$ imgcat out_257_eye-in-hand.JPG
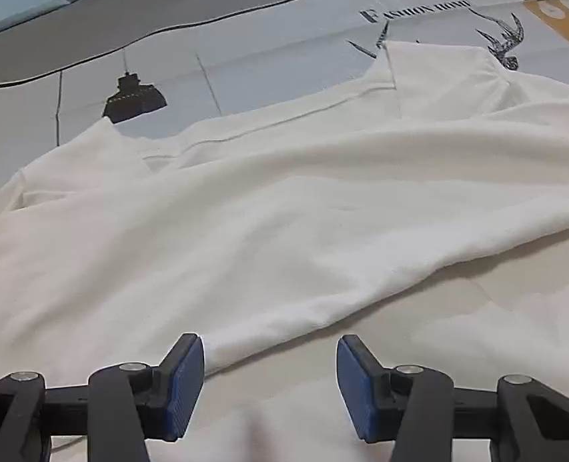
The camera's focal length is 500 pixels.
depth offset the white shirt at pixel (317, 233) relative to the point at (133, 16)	-21.7 centimeters
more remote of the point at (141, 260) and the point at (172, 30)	the point at (172, 30)
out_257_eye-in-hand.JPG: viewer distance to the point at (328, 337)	25.9 centimeters
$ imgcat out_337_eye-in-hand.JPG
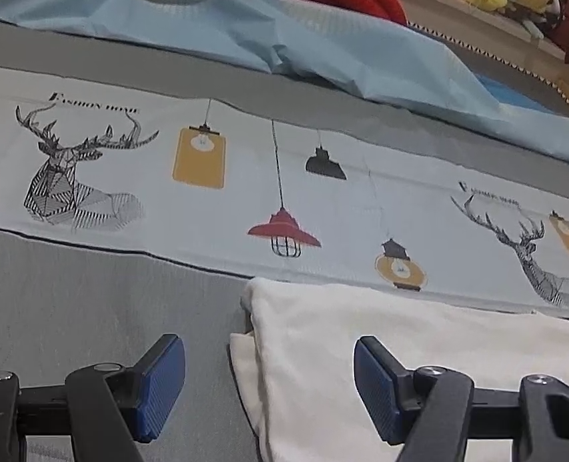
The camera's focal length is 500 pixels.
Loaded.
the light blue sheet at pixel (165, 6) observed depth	83.7 centimeters
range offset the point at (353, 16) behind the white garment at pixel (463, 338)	38.4 centimeters
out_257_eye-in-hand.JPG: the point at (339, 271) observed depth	26.6 centimeters
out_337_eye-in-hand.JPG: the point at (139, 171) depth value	54.1 centimeters
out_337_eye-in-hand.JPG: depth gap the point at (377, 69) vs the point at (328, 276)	38.5 centimeters
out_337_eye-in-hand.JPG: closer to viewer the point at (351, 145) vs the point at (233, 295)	the point at (233, 295)
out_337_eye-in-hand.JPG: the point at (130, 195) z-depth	50.7 centimeters
